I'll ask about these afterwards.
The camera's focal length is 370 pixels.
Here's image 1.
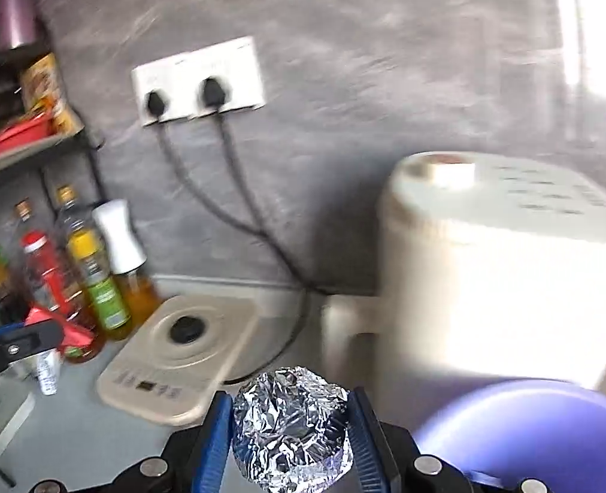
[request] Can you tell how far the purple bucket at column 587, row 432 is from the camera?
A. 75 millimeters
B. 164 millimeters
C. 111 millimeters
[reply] B. 164 millimeters
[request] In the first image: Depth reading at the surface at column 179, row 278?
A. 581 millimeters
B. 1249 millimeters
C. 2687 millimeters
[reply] A. 581 millimeters
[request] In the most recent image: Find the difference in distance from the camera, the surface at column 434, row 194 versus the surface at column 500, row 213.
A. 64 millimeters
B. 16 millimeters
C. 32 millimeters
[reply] C. 32 millimeters
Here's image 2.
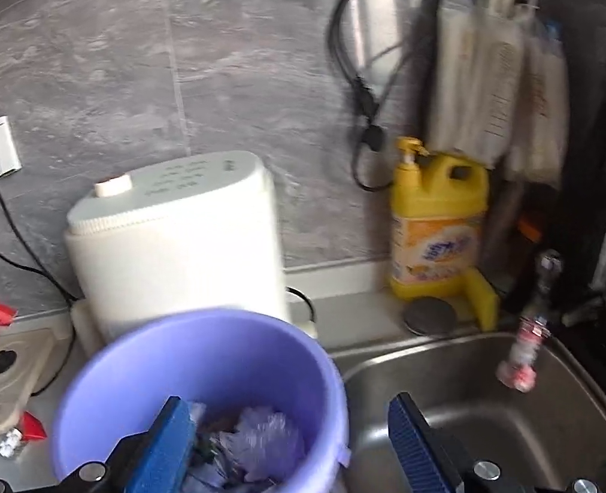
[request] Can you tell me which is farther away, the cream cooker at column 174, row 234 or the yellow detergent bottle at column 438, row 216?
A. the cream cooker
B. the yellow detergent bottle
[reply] B. the yellow detergent bottle
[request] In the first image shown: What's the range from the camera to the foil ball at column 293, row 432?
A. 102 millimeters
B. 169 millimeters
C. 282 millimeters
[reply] A. 102 millimeters
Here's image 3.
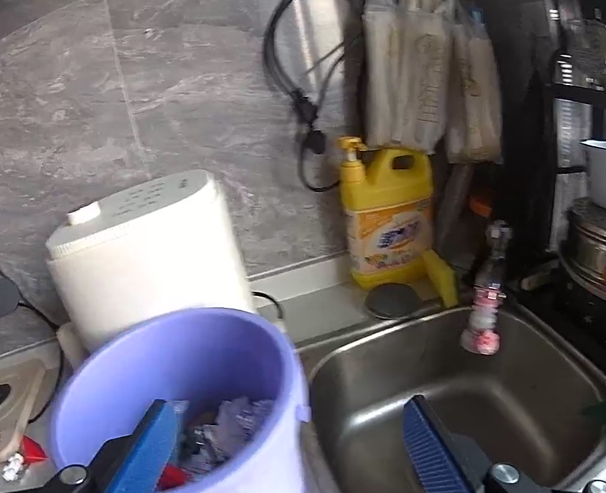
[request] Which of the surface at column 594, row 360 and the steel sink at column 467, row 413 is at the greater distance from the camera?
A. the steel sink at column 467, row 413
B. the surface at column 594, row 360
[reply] A. the steel sink at column 467, row 413
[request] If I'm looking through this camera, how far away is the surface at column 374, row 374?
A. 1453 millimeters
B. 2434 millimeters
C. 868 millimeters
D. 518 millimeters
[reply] D. 518 millimeters
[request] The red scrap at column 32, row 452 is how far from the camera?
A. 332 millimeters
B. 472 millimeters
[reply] A. 332 millimeters
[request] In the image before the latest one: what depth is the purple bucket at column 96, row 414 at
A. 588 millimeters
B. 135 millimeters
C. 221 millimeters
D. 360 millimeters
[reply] C. 221 millimeters
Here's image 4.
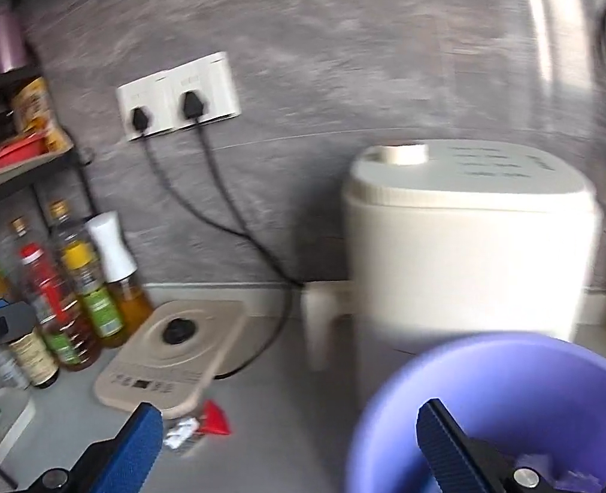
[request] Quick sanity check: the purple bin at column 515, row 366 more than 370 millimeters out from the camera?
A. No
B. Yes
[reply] A. No
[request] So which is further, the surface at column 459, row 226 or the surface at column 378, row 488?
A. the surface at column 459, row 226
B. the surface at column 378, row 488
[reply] A. the surface at column 459, row 226
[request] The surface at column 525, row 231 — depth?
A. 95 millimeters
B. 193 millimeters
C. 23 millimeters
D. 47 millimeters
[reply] B. 193 millimeters
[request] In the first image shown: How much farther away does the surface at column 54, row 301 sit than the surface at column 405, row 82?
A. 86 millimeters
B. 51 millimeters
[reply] A. 86 millimeters
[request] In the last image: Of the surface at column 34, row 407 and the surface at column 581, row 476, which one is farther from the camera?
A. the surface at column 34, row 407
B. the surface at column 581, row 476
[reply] A. the surface at column 34, row 407
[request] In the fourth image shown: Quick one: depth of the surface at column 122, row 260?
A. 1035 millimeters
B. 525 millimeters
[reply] B. 525 millimeters
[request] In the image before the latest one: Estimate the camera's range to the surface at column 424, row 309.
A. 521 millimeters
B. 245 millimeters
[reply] A. 521 millimeters
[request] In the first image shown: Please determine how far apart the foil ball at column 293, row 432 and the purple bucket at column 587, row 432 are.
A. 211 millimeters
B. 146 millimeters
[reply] A. 211 millimeters
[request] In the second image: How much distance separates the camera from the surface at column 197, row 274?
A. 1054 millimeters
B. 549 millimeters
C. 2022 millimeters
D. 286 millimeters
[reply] D. 286 millimeters
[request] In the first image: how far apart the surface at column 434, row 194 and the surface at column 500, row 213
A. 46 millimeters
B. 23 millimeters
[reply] A. 46 millimeters
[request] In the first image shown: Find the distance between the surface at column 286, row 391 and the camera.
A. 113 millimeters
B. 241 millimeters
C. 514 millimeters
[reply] A. 113 millimeters
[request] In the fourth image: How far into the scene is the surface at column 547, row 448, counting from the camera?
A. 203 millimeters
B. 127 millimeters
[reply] A. 203 millimeters
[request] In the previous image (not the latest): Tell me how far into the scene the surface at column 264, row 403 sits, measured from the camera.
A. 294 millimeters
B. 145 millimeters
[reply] A. 294 millimeters
